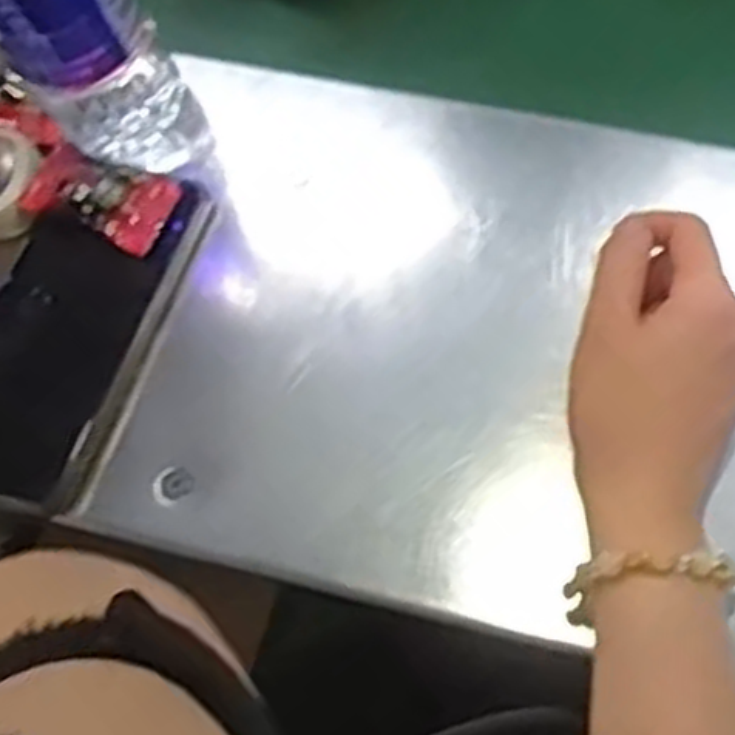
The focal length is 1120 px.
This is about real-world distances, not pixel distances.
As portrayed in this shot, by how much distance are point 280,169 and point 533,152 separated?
12.4cm

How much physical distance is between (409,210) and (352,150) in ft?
0.132

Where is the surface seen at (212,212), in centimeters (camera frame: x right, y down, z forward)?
(-7.2, -7.4, 53.1)

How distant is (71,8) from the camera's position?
1.491 feet

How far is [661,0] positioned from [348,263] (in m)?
0.233

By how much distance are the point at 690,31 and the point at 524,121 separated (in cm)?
14.8

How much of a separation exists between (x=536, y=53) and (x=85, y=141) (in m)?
0.240

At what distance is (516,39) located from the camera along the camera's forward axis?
59.5 centimetres

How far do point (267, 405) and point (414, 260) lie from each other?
0.106m

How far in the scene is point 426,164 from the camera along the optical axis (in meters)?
0.534

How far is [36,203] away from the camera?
526mm

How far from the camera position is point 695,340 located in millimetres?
394

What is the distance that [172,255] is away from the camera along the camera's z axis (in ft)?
1.696

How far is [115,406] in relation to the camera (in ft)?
1.665

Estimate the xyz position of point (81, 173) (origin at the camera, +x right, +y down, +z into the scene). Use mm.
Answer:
(-131, -91, 528)

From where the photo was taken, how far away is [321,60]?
23.57 inches

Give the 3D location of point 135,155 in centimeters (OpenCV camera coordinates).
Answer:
(-11.0, -10.3, 54.5)

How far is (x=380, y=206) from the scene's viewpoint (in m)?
0.543
